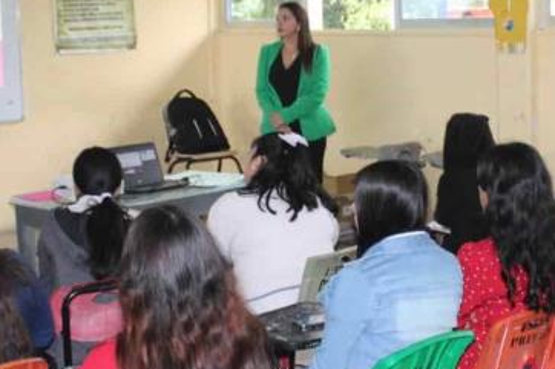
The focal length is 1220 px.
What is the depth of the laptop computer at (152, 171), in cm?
560.2
